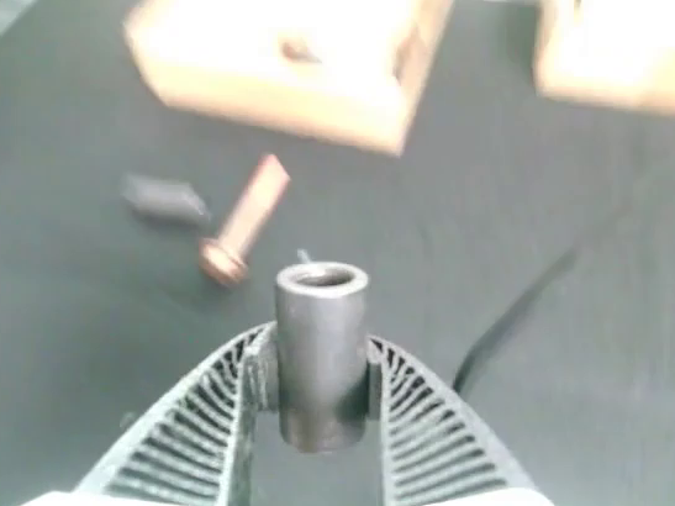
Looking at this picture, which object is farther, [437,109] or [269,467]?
[437,109]

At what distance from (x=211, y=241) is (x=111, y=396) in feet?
0.29

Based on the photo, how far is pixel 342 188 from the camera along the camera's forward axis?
312mm

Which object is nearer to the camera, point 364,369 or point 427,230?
point 364,369

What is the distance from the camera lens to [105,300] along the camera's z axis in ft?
0.92

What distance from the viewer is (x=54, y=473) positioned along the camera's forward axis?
0.787 ft

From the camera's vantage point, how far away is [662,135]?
0.33 m

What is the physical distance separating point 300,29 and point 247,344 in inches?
11.21

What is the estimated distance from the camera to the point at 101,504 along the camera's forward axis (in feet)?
0.24

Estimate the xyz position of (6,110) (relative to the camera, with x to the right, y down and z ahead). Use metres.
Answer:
(-0.199, -0.086, 0.342)

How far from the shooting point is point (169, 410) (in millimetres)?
95

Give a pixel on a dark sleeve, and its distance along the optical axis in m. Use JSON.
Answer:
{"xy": [322, 363], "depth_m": 0.109}

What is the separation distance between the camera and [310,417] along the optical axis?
112mm

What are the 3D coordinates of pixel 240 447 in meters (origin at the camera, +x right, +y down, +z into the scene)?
(-0.016, 0.033, 0.093)

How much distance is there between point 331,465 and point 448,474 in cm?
16.9

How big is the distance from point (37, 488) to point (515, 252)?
0.25 meters

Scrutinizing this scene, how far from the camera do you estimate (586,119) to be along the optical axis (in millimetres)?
336

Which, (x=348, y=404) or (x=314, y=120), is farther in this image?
(x=314, y=120)
